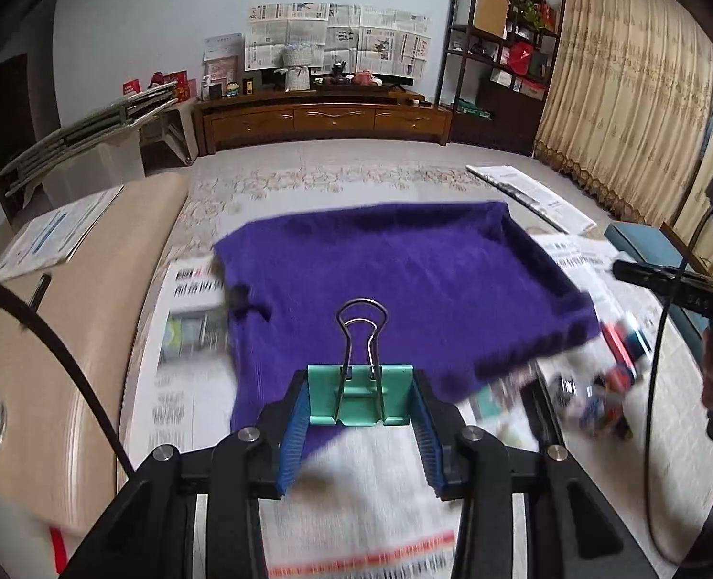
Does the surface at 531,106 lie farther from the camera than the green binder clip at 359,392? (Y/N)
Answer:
Y
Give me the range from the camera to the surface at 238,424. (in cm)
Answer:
16.4 centimeters
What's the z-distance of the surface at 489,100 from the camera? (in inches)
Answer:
80.0 inches
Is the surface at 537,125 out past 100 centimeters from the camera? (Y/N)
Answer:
Y
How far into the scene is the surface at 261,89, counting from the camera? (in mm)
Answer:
1588 millimeters
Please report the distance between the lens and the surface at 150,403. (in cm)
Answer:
18.1 centimeters
